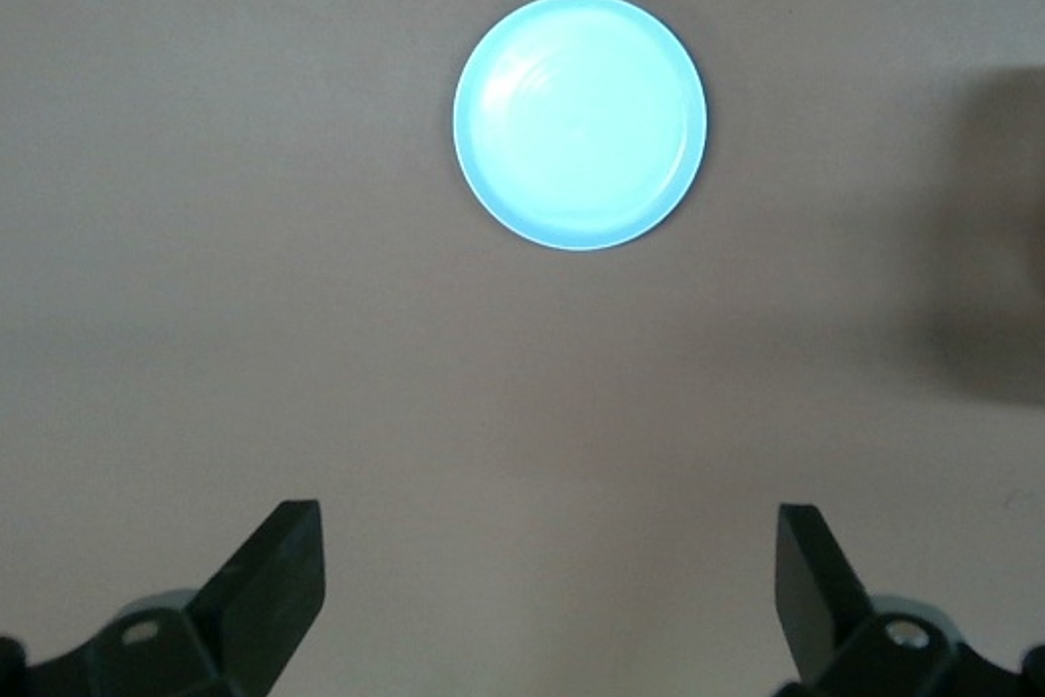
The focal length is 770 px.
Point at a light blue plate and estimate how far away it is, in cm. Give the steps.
Location: (580, 106)
Edge pixels: (454, 122), (705, 122)
Span in pixels = 705 − 454 = 251 px
Real span ≈ 18.4 cm
Distance = focal length × real span ÷ span in pixels = 770 × 18.4 ÷ 251 = 56.4 cm
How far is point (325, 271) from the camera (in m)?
0.609
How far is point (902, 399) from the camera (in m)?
0.605
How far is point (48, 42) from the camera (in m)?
0.589
